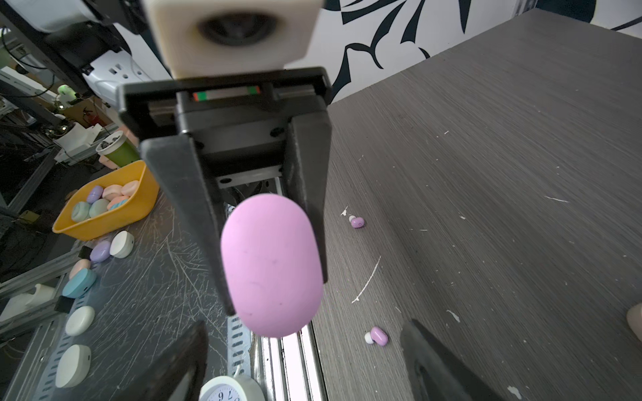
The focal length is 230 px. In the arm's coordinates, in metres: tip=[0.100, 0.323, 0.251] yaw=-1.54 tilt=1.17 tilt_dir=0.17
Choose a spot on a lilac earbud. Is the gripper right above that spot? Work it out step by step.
Lilac earbud: at (378, 336)
Where the gripper would land: (305, 331)
Offset right in the image ≈ 0.018 m
Offset up in the image ≈ 0.033 m (as if seen from straight overhead; perspective puts the point's pixel below the landing spot)
Image right, in the arm's axes = (cos(yaw), sin(yaw)) = (cos(-1.54), sin(-1.54)) = (0.031, -1.000)
Image up, in the arm's axes = (-sin(yaw), cos(yaw)) = (1.000, 0.031)
Move = offset right × image right + offset up × image up = 0.018 × (0.031, -1.000) + 0.033 × (1.000, 0.031) = (0.034, -0.017) m
Goal = tip + move = (0.100, 0.323) + (0.034, -0.017) = (0.134, 0.306) m
Length of the move = √(0.034² + (-0.017)²) = 0.038 m
Lined up (within 0.02 m)? 0.038 ≥ 0.02, so no
